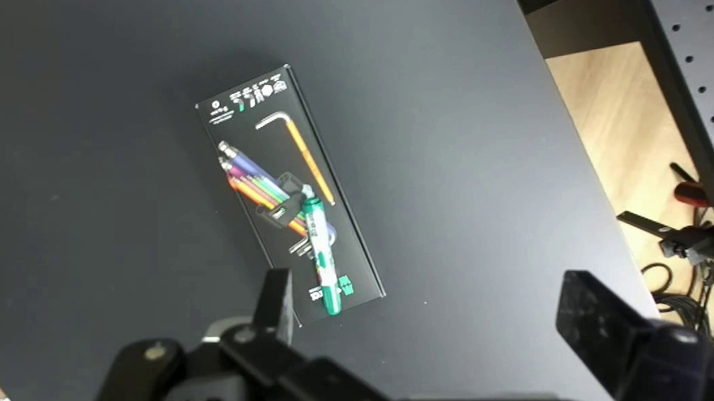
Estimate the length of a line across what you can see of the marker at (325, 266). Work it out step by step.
Real size ≈ 13.1 cm
Edge pixels: (307, 184), (336, 314)
Size in the image = √((336 - 307)² + (314 - 184)²) = 133 px
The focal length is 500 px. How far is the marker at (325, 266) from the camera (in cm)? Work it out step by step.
Distance = focal length × real size / size in the image = 500 × 13.1 / 133 = 49.2 cm
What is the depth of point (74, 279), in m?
0.545
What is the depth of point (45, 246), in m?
0.536
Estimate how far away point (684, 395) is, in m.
0.088
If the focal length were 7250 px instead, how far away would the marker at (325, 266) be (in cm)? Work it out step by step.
Distance = focal length × real size / size in the image = 7250 × 13.1 / 133 = 714.1 cm
